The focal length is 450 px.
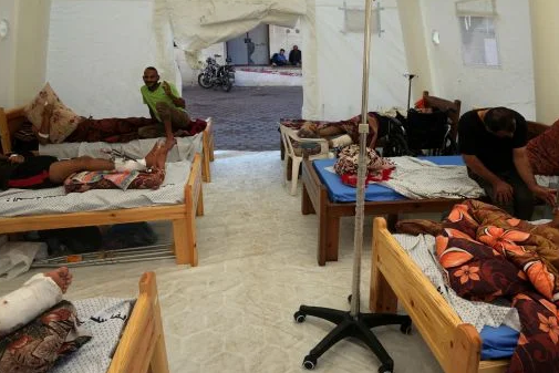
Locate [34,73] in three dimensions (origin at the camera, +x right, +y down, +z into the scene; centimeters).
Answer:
(-270, -126, 516)

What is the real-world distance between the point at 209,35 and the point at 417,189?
361 cm

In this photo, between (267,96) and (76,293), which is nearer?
(76,293)

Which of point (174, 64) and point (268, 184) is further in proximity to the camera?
point (174, 64)

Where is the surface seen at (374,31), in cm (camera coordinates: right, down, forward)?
(125, -203, 569)

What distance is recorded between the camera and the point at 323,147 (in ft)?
15.1

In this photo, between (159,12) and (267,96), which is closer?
(159,12)

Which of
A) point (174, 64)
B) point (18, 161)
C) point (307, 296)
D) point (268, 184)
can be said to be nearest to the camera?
point (307, 296)

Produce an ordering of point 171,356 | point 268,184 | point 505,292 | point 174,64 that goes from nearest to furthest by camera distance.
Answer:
1. point 505,292
2. point 171,356
3. point 268,184
4. point 174,64

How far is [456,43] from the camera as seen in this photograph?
491 cm

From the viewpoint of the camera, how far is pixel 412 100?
604cm

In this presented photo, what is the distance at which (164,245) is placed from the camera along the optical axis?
11.1 feet

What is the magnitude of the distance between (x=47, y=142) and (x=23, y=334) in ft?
12.0

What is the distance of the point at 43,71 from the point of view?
5.34 m

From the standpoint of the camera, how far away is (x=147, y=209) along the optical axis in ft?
9.78

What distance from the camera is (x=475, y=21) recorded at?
4.46 m

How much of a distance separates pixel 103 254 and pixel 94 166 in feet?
2.14

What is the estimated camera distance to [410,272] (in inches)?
74.8

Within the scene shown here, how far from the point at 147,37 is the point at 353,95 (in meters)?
2.69

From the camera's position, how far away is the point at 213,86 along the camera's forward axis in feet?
40.4

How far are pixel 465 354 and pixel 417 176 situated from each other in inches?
83.2

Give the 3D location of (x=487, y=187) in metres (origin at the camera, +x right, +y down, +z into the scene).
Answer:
(1.52, 0.01, 3.15)

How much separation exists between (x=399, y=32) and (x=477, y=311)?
15.9ft
